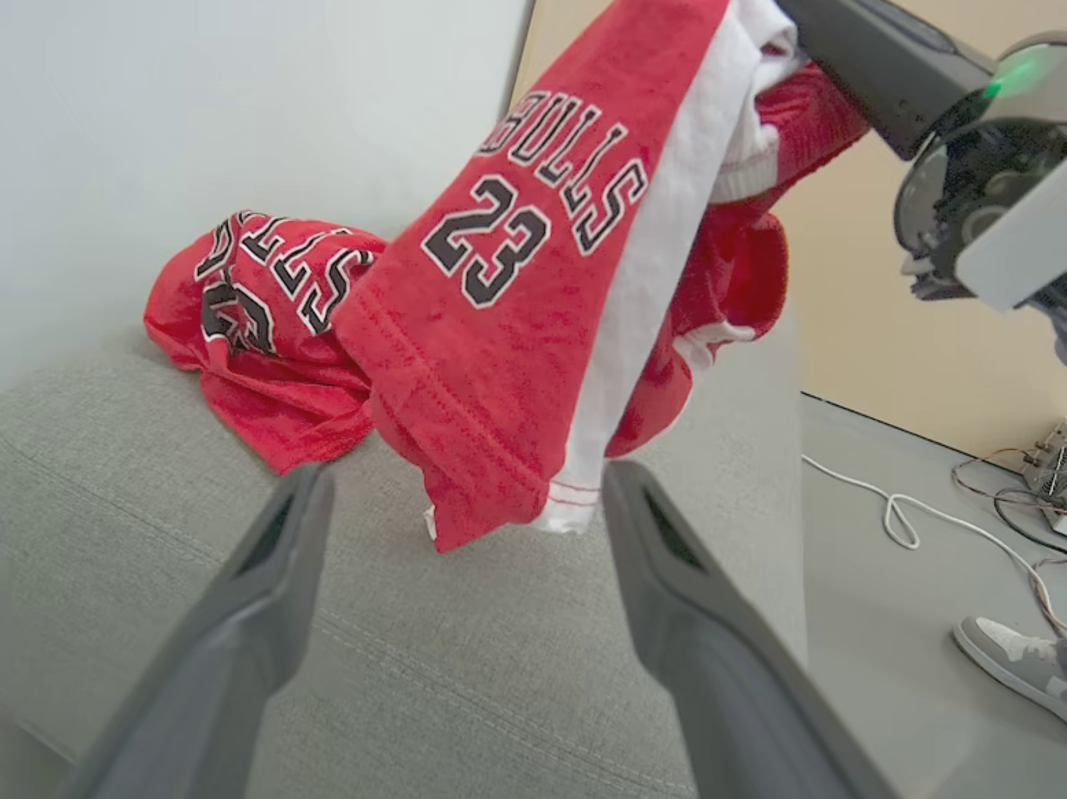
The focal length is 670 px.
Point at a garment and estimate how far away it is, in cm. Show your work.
Pixel: (247, 298)
Endpoints: (252, 447), (269, 216)
Size in pixels = sqrt((269 - 252)^2 + (447 - 216)^2) = 232 px
Real size: about 14.4 cm
Depth = focal length * real size / size in pixels = 670 * 14.4 / 232 = 41.6 cm
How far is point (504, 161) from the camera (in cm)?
20.1
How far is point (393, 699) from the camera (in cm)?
33.1
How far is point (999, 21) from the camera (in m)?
1.181
